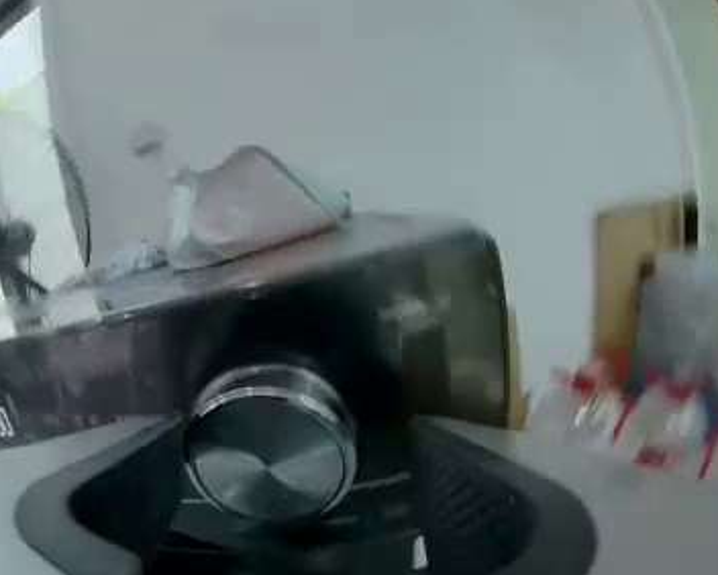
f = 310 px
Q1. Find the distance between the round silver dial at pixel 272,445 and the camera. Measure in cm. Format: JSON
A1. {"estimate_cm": 7.8}

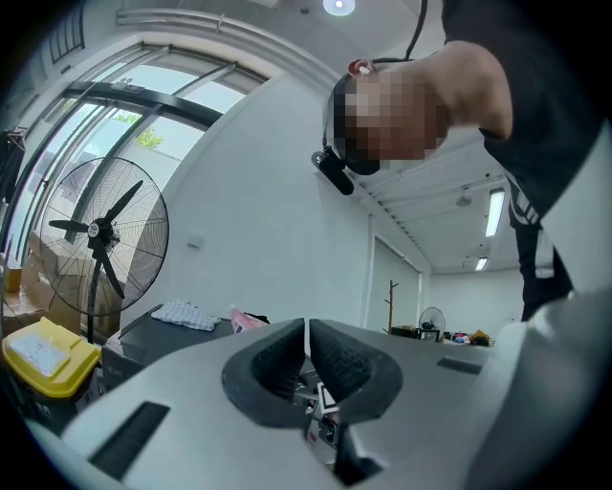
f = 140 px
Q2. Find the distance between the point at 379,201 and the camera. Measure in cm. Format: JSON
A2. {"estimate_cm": 217.5}

